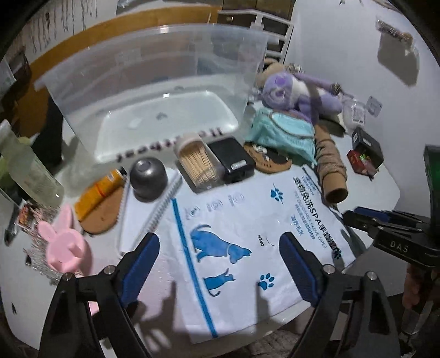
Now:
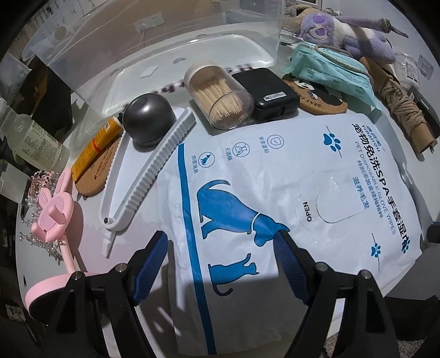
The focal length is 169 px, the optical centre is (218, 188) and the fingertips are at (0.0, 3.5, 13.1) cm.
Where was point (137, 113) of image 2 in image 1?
[143, 174]
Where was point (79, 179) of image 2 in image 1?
[84, 218]
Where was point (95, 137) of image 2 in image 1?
[98, 184]
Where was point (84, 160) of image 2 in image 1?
[89, 203]
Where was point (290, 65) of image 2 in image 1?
[251, 133]
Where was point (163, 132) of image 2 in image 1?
[160, 188]
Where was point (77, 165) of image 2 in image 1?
[82, 206]
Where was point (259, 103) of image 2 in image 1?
[228, 170]
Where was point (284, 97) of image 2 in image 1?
[245, 165]
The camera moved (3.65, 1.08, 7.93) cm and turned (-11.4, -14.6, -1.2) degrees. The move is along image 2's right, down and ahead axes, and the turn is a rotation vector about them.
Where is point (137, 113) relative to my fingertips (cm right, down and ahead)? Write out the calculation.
In image 1: (143, 174)
Lens distortion: too large to triangulate
Estimated depth ≈ 14.1 cm
Right of the camera ≈ -7.9 cm
Down from the camera ≈ -7.4 cm
From the fingertips = (right, down, depth) − fingertips = (-7.9, -7.4, 14.1) − (0.0, 3.5, 13.1) = (-7.9, -10.9, 1.0) cm
Would the fingertips close on that exact spot? no
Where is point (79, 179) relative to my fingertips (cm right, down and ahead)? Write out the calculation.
In image 1: (84, 218)
Lens distortion: too large to triangulate
Estimated depth ≈ 17.1 cm
Right of the camera ≈ -18.8 cm
Down from the camera ≈ -1.3 cm
From the fingertips = (right, down, depth) − fingertips = (-18.8, -1.3, 17.1) − (0.0, 3.5, 13.1) = (-18.8, -4.8, 4.0) cm
Would the fingertips close on that exact spot? no
